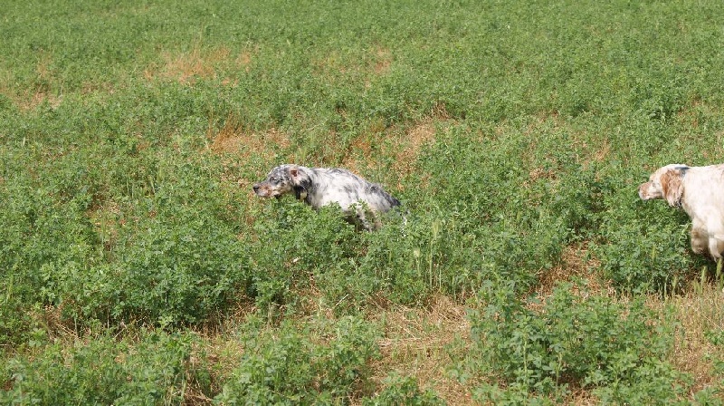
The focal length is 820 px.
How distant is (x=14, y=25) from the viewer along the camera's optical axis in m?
17.4

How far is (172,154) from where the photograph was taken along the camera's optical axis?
952 centimetres

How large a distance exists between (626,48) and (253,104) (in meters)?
5.57

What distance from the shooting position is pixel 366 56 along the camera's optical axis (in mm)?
13305

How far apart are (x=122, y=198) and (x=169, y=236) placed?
2252mm

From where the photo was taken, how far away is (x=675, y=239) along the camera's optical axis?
21.0 feet

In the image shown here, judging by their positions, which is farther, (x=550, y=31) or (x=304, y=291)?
(x=550, y=31)

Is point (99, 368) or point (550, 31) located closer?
point (99, 368)

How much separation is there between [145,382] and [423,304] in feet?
7.84

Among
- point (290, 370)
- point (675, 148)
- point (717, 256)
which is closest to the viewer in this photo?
point (290, 370)

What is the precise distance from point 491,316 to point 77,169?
5.28m

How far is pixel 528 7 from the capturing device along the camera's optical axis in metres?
15.8

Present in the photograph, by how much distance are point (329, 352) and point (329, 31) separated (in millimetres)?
10655

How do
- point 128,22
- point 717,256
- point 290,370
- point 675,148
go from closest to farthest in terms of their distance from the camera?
point 290,370 → point 717,256 → point 675,148 → point 128,22

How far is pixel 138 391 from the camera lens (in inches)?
193

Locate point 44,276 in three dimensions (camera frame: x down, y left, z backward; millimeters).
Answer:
(555, 2389, -6164)

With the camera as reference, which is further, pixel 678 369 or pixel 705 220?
pixel 705 220

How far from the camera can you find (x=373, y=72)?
12.7 meters

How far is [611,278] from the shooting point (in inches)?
257

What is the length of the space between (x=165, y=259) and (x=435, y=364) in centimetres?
219

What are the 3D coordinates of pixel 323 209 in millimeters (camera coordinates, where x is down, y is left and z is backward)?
(59, 332, -7066)

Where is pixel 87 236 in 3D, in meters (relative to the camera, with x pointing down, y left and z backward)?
(0.30, 2.50, -7.45)

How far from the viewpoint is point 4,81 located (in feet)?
43.6
